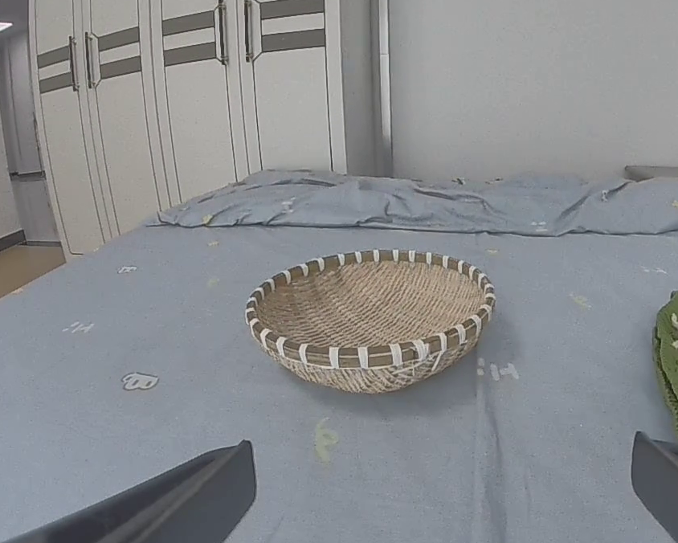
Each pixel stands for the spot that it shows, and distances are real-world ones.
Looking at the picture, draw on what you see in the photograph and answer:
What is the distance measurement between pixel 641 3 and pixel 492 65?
0.782m

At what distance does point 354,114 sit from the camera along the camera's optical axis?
154.4 centimetres

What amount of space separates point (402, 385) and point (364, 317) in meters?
0.200

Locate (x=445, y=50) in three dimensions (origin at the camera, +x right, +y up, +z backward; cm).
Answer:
(44.6, 100.5, -168.7)

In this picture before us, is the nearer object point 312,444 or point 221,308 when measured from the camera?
point 312,444

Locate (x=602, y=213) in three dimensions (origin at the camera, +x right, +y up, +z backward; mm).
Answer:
(596, 131, -816)

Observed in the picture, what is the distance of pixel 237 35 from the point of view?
4.624ft

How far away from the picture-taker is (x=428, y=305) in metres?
0.548

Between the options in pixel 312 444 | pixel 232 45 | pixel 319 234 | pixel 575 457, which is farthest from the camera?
pixel 232 45

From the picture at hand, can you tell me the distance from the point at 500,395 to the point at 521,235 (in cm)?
54.2

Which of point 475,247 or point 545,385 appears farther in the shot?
point 475,247

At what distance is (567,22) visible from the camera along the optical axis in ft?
4.834

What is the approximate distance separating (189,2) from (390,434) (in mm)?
1683

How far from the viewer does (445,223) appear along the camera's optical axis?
91.3 cm

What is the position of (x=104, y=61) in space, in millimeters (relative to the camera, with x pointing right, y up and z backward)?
(-1040, 854, -1600)

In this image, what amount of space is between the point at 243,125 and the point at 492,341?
1.351m

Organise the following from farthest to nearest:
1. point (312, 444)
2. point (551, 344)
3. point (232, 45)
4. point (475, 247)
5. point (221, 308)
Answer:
point (232, 45), point (475, 247), point (221, 308), point (551, 344), point (312, 444)

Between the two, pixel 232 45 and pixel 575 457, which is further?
pixel 232 45

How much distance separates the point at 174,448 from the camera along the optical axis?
381 millimetres

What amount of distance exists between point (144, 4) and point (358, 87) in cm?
94.4

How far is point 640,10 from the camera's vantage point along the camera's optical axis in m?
1.337

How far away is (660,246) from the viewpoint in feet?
2.288

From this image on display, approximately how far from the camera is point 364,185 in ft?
3.460
